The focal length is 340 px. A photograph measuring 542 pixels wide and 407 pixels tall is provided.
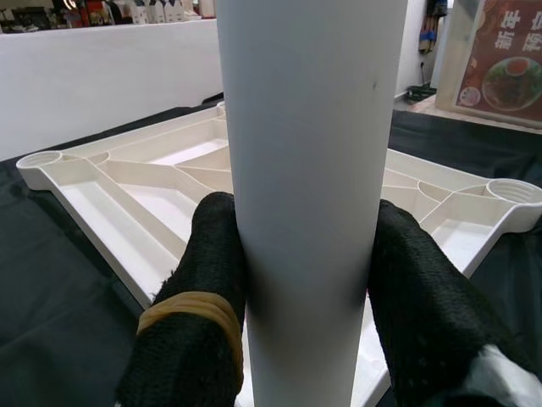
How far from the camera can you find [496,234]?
1.133ft

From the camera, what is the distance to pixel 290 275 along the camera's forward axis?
0.07m

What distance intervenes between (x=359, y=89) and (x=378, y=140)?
0.037ft

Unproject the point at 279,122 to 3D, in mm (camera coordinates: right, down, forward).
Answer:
(1, -13, 62)

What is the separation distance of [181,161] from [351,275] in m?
0.48

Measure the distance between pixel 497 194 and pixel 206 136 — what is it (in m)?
0.42

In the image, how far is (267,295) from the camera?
7.9 centimetres

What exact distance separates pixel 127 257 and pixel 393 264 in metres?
0.31

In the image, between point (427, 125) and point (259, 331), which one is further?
point (427, 125)

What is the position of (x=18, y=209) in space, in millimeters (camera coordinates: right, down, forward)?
(-311, 15, 418)

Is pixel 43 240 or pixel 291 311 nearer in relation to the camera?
pixel 291 311

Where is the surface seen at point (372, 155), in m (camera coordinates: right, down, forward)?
(0.019, -0.008, 0.067)

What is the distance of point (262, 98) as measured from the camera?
61 mm

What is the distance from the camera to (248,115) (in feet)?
0.21

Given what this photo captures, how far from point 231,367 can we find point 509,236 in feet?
1.29

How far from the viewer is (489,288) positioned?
302 mm

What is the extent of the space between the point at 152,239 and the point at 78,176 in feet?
0.65

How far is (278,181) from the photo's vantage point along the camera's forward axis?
66 millimetres

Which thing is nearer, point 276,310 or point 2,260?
point 276,310

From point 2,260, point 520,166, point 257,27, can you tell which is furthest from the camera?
point 520,166

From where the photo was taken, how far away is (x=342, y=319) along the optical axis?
0.270 ft

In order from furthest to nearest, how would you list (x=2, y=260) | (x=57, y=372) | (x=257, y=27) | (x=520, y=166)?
1. (x=520, y=166)
2. (x=2, y=260)
3. (x=57, y=372)
4. (x=257, y=27)

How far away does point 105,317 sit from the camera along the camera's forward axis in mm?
282
